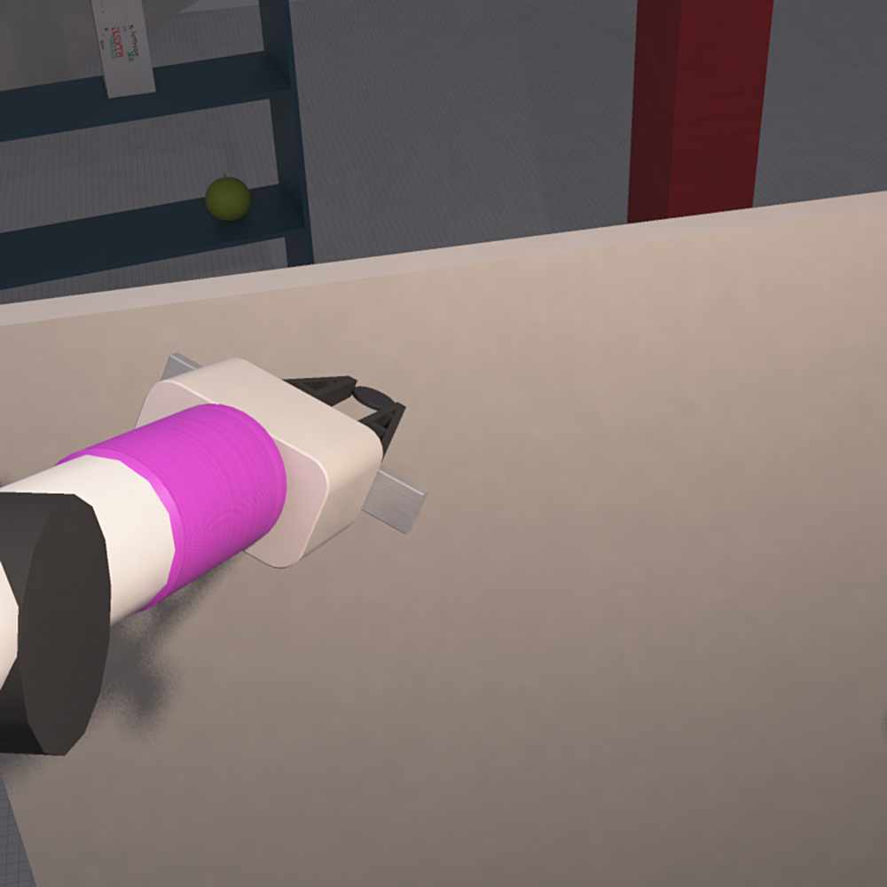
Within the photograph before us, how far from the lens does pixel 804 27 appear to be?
13.980ft

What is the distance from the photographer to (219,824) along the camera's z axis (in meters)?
0.881

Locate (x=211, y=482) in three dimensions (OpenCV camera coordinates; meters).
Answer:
(-0.066, 0.011, 0.404)

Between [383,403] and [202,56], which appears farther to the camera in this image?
[202,56]

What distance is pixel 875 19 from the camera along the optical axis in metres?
4.296

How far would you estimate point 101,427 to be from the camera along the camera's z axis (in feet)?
2.302

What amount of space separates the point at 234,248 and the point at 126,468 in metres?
2.917

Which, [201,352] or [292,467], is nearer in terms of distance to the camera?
[292,467]

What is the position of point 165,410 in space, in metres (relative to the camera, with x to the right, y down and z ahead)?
(-0.089, -0.011, 0.458)

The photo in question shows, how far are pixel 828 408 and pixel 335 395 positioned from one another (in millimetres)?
345

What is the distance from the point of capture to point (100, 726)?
2.673 ft

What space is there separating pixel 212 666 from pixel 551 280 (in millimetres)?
294

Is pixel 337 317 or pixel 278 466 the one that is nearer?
pixel 278 466

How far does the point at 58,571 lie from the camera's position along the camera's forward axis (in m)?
0.315

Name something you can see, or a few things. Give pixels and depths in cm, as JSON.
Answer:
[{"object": "coin", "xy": [372, 397], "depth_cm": 57.4}]

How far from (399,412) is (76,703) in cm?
25.4

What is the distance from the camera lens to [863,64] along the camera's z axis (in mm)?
4012

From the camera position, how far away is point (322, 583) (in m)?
0.788
